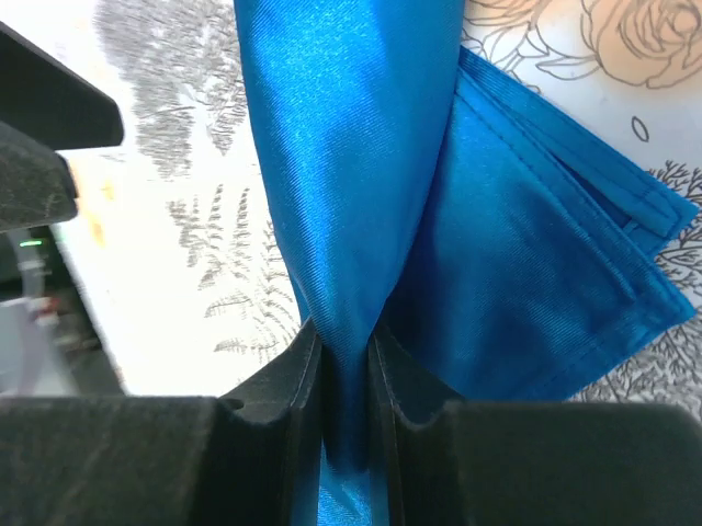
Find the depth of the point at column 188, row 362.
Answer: about 0.247 meters
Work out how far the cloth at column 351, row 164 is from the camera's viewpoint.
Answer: about 0.108 meters
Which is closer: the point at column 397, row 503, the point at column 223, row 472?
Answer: the point at column 223, row 472
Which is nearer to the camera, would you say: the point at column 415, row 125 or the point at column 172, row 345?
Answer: the point at column 415, row 125
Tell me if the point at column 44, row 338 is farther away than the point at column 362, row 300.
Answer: yes
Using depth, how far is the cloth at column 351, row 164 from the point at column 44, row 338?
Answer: about 0.440 meters
